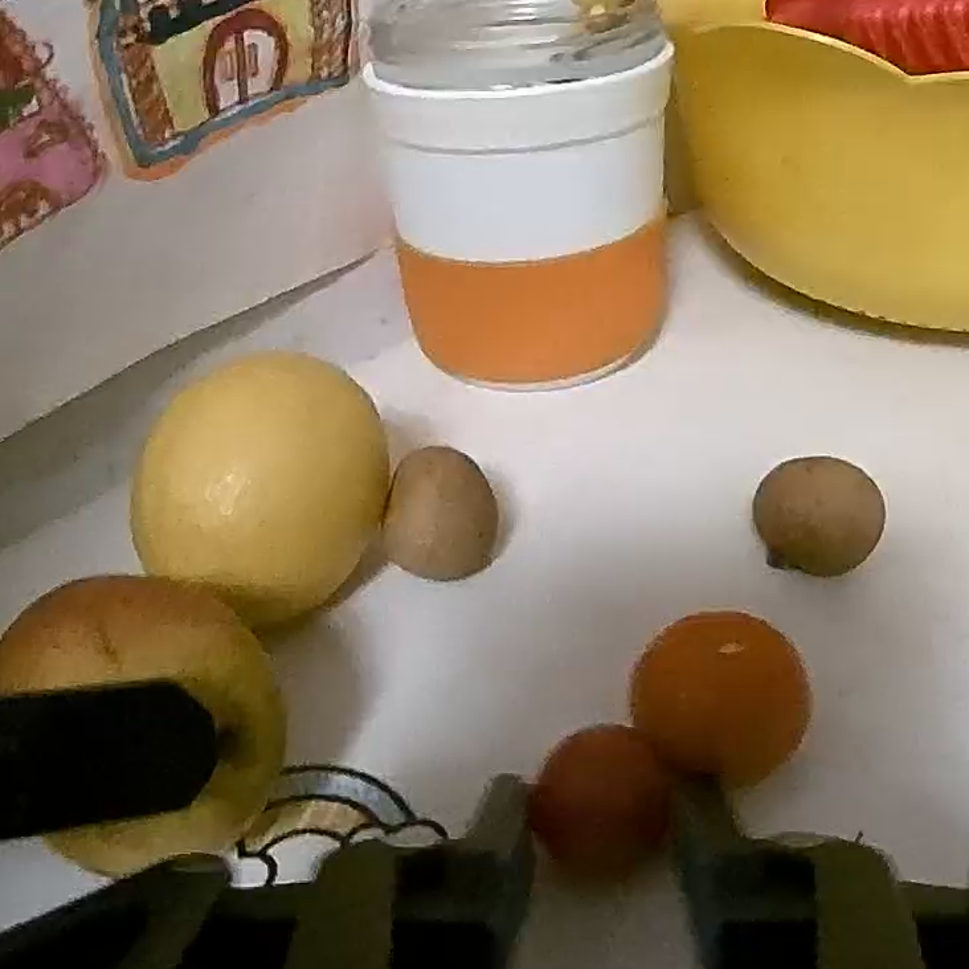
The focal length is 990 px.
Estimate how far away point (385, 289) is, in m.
0.30
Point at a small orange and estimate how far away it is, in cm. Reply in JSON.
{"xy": [720, 699], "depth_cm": 16.4}
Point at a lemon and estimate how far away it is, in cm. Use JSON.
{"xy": [260, 486], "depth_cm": 18.4}
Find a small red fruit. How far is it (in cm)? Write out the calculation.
Location: (601, 796)
Endpoints: (552, 749), (652, 859)
Size in pixels = sqrt((652 - 552)^2 + (859 - 749)^2) = 149 px
Physical size ≈ 2.5 cm
Depth = focal length * physical size / size in pixels = 990 * 2.5 / 149 = 16.6 cm
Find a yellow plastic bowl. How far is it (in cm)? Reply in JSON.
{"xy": [957, 182], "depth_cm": 23.4}
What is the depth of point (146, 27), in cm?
19.9
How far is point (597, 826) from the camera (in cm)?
15.5
